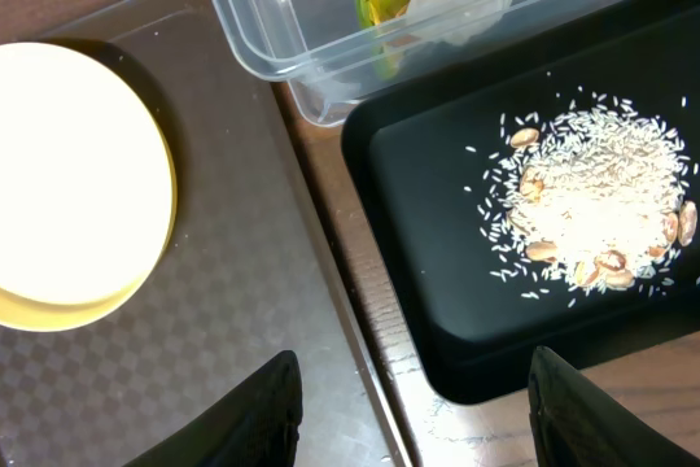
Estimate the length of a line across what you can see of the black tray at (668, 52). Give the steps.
Actual size ≈ 19.6 cm
Edges: (528, 42), (633, 349)
Size in pixels = √((633 − 528)² + (349 − 42)²) = 324 px
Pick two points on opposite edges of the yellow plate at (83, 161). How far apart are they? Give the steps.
Actual size ≈ 17.5 cm
Edges: (86, 56), (86, 323)
Size in pixels = 323 − 56 = 267 px
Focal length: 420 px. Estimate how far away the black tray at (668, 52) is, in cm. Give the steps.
Depth = focal length × actual size / size in pixels = 420 × 19.6 / 324 = 25.4 cm
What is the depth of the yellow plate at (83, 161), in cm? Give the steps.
Depth = focal length × actual size / size in pixels = 420 × 17.5 / 267 = 27.5 cm
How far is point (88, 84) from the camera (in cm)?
27.5
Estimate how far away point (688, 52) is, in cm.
26.2
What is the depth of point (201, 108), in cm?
28.1
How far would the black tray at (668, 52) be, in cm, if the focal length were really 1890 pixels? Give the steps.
Depth = focal length × actual size / size in pixels = 1890 × 19.6 / 324 = 114.3 cm
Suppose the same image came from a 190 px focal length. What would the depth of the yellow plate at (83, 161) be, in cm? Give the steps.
Depth = focal length × actual size / size in pixels = 190 × 17.5 / 267 = 12.5 cm
